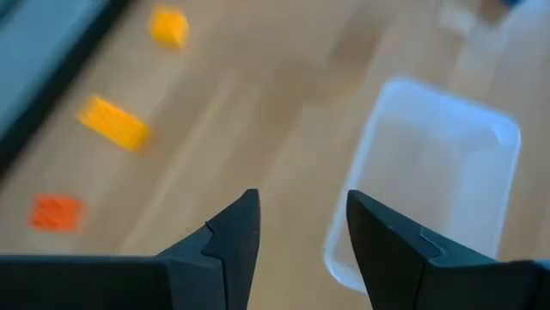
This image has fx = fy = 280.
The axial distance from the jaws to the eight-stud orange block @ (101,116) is 18.4 cm.
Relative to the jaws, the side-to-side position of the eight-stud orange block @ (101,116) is 19.1 cm left.
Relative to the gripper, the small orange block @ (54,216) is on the left.
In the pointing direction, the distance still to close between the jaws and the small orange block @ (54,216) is 12.9 cm.
